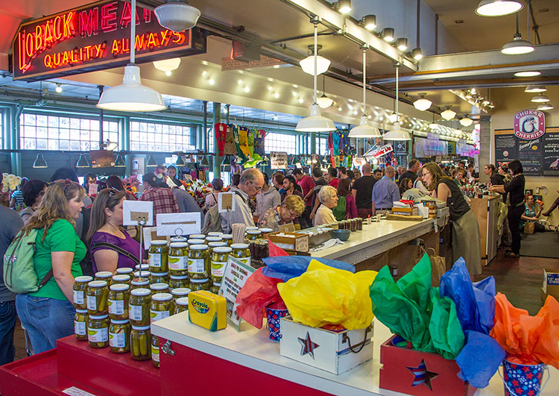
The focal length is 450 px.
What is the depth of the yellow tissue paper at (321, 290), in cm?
141.8
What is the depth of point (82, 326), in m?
2.357
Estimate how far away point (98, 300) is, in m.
2.264
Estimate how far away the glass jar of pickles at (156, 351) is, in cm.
205.3
